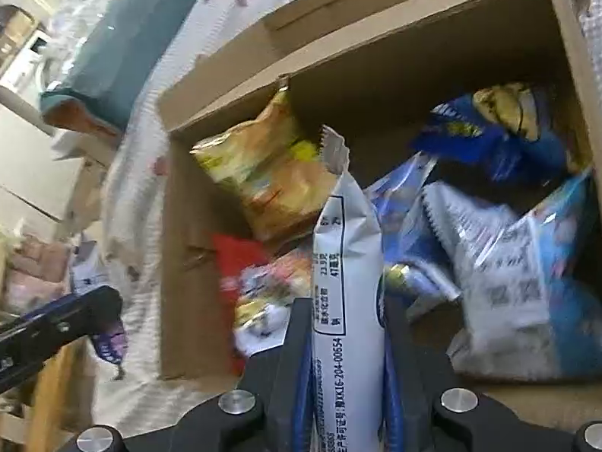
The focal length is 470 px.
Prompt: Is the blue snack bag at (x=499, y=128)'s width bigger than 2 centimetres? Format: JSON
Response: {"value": true}

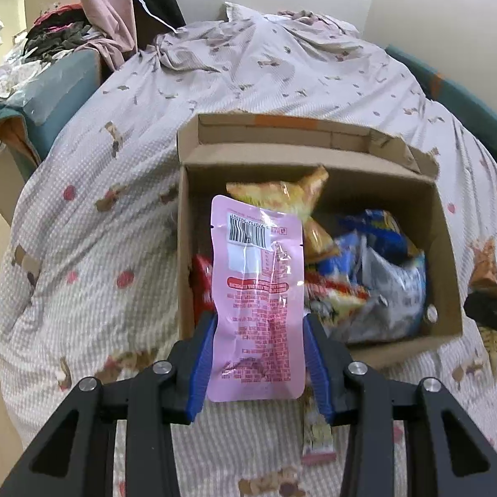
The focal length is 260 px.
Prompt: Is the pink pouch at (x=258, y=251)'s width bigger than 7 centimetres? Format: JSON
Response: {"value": false}

